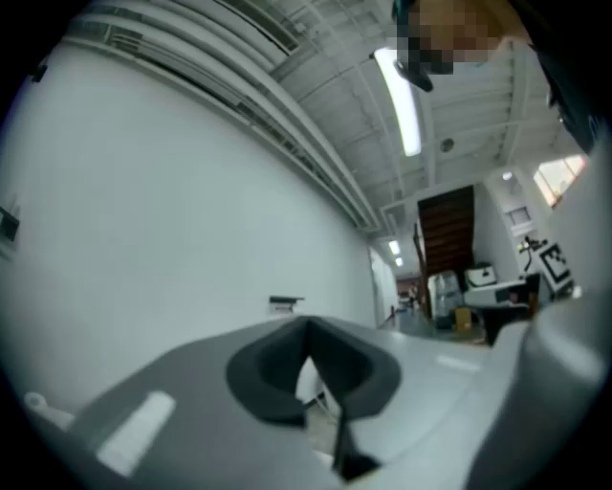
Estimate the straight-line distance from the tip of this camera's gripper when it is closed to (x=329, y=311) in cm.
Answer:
159.6

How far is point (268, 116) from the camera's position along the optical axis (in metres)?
1.125

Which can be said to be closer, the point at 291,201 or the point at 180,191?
the point at 180,191

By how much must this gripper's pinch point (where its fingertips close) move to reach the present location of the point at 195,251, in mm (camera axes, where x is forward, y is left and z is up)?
(572, 627, 18)

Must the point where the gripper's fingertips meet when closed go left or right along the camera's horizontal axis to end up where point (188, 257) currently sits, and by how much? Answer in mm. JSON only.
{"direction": "left", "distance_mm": 644}

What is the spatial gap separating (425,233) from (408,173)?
4.914 ft

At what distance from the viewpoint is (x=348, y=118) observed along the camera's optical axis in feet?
4.272

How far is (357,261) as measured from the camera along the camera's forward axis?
2621mm

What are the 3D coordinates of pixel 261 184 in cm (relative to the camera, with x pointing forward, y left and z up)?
(120.6, 41.1, 54.6)

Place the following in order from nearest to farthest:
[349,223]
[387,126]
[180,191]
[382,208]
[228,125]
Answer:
1. [180,191]
2. [228,125]
3. [387,126]
4. [382,208]
5. [349,223]

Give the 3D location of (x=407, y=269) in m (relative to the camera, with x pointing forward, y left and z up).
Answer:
(4.745, -3.778, -0.923)

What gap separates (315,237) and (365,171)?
1418 millimetres

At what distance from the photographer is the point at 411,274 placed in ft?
16.236

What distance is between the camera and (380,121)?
128.1cm

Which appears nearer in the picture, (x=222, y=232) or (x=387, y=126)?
(x=222, y=232)

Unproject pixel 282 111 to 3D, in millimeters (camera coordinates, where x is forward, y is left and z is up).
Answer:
(1147, 252, 1361)

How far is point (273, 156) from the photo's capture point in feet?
4.721

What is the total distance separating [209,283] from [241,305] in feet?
0.776

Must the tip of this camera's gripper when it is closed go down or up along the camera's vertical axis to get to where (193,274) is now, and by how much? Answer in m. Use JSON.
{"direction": "down", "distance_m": 0.104}

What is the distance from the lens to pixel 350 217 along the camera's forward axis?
2.923 meters

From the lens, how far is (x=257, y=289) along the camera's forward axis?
0.934 m

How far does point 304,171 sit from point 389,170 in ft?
4.464

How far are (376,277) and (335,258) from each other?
6.549 feet

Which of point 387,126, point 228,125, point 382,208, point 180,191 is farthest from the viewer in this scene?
point 382,208

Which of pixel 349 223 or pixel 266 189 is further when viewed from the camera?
pixel 349 223

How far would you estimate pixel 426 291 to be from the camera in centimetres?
295.3

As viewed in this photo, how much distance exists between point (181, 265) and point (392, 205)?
285.3 cm
